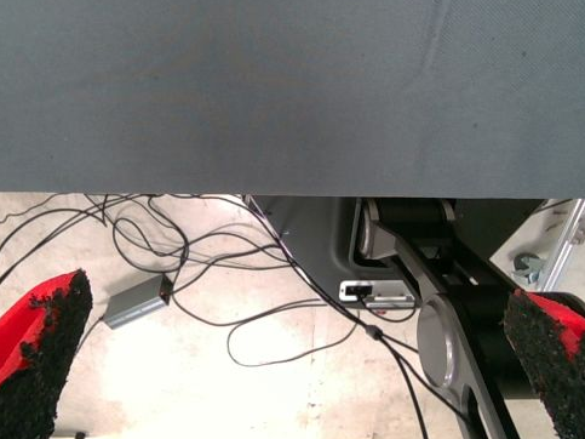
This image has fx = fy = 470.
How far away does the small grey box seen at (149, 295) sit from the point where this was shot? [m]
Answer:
about 1.447 meters
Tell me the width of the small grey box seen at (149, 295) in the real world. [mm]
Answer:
about 94 millimeters
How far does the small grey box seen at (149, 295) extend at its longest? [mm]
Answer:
about 241 millimeters
